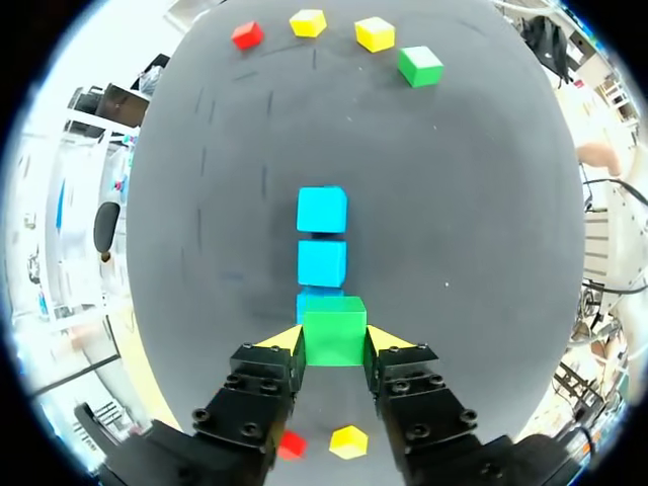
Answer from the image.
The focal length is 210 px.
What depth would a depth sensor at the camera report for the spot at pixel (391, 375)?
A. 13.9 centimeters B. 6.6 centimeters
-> B
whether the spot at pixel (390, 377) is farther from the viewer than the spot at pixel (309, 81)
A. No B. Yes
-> A
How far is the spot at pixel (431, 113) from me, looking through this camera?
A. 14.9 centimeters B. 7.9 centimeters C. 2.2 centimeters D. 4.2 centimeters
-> A
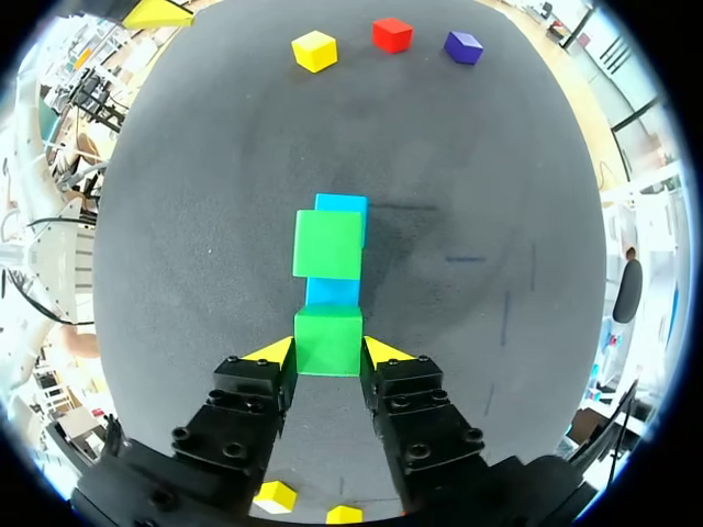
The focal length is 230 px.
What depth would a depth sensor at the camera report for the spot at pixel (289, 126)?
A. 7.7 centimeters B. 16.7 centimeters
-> B
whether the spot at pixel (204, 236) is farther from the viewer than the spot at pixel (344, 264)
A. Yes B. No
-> A
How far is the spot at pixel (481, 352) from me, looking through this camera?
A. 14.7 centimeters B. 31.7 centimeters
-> A
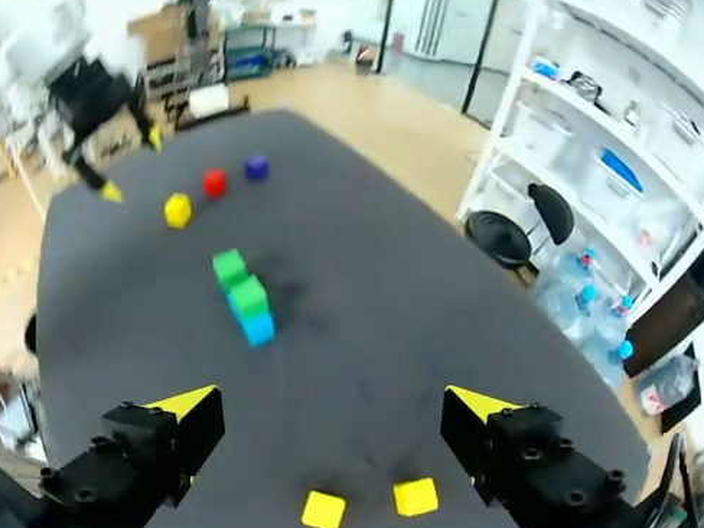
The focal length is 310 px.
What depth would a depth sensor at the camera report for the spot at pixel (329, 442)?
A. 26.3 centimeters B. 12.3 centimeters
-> A
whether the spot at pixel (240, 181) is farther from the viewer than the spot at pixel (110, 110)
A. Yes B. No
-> A
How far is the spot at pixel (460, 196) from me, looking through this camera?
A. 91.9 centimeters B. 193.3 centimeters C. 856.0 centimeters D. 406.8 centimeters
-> B
